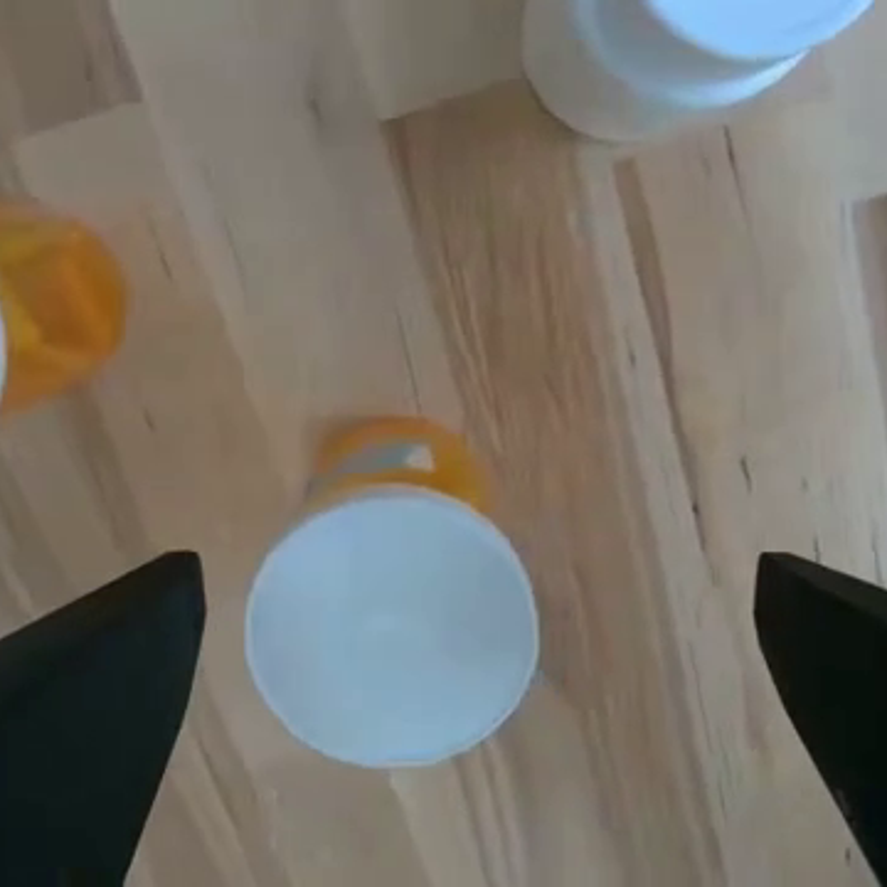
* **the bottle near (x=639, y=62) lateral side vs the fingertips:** Right.
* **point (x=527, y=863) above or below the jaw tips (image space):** Below.
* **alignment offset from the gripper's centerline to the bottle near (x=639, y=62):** Right: 20 millimeters and up: 66 millimeters.
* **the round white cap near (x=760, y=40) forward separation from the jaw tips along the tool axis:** 8 millimeters.
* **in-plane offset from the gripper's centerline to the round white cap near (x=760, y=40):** Right: 30 millimeters and up: 68 millimeters.
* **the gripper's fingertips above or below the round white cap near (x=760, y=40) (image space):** Below.
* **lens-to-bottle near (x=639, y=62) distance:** 106 millimeters.
